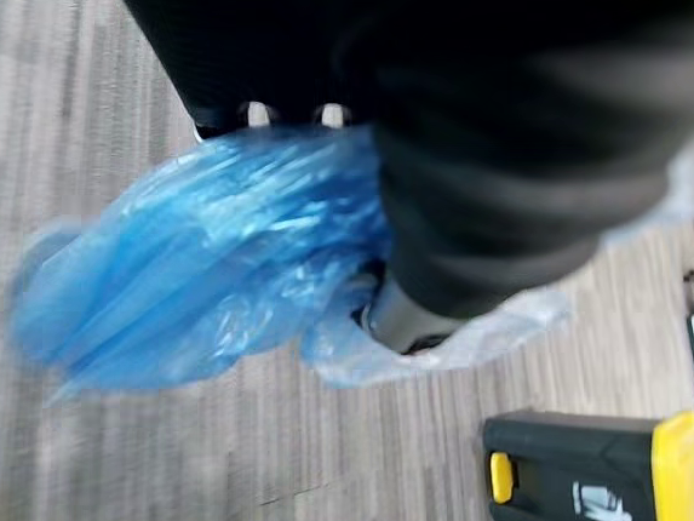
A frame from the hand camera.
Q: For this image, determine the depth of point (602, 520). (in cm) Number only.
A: 65.8
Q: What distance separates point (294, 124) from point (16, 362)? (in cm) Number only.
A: 50.1
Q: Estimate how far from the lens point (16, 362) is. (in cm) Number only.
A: 43.6
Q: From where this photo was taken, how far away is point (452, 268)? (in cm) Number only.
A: 8.5
